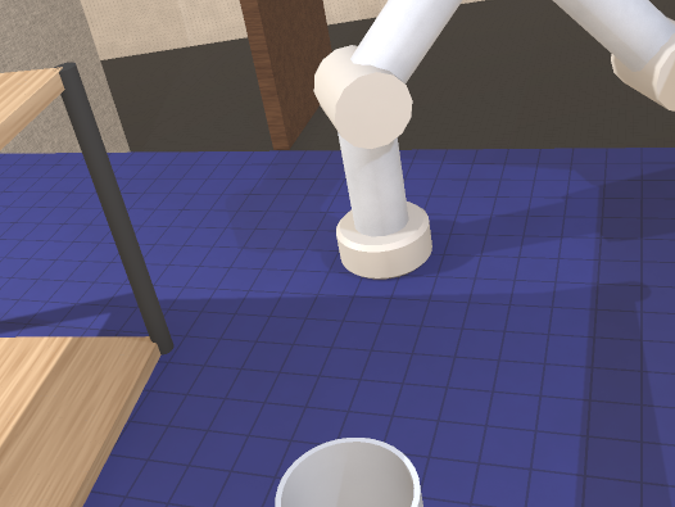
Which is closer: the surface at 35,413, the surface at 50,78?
surface at 50,78
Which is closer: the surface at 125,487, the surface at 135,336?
surface at 125,487
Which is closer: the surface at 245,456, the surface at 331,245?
surface at 245,456
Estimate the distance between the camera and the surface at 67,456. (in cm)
58.1
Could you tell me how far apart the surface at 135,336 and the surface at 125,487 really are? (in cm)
14.7
